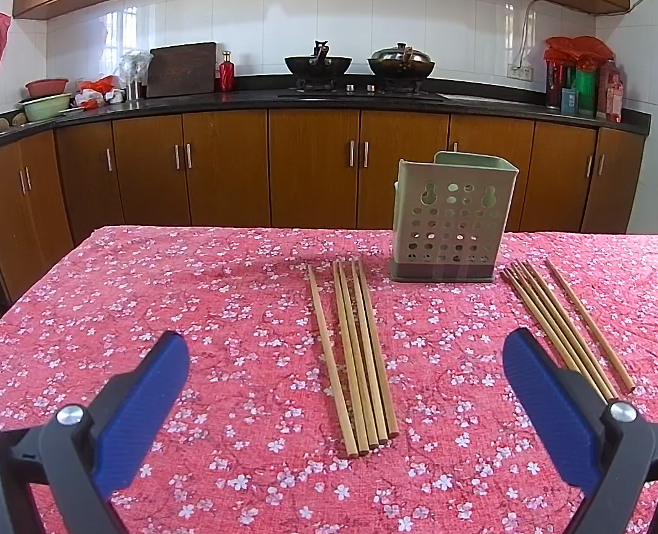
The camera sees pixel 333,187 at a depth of 1.6 m.
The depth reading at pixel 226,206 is 1.6 m.
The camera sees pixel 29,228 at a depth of 1.4 m.
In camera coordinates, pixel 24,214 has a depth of 1.3 m.
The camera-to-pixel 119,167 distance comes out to 1.5 m.
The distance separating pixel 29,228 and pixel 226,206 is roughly 1.0 m.
